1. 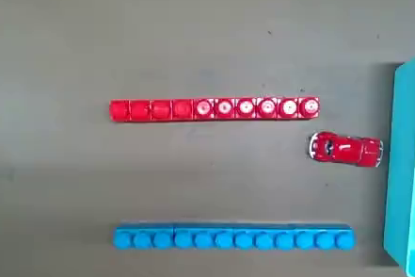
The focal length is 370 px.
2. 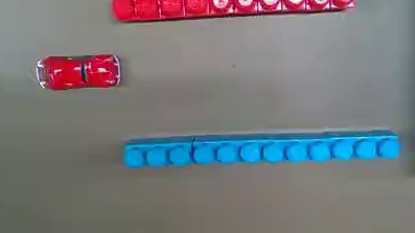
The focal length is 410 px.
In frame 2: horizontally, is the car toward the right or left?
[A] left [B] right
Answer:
A
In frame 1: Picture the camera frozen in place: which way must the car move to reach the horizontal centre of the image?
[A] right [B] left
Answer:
B
